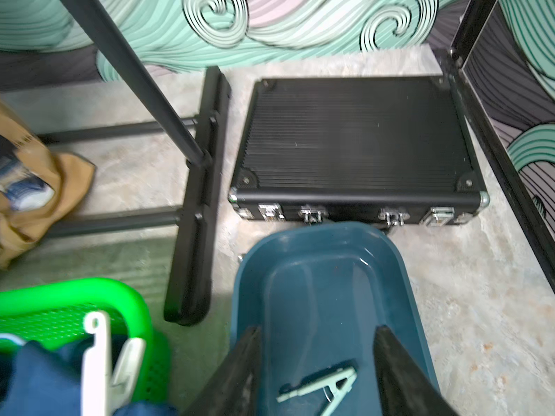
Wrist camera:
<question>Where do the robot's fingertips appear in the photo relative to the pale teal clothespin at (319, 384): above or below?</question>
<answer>above</answer>
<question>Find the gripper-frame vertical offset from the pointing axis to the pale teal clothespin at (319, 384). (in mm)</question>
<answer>down by 164</answer>
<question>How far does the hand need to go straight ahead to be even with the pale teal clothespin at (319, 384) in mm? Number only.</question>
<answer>71</answer>
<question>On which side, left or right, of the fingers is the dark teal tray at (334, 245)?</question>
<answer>right</answer>
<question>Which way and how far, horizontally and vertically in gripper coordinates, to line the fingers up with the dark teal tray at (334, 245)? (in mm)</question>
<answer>right by 23 and down by 70</answer>
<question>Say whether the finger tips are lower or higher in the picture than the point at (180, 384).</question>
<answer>higher</answer>
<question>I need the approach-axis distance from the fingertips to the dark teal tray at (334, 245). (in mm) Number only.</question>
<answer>159</answer>
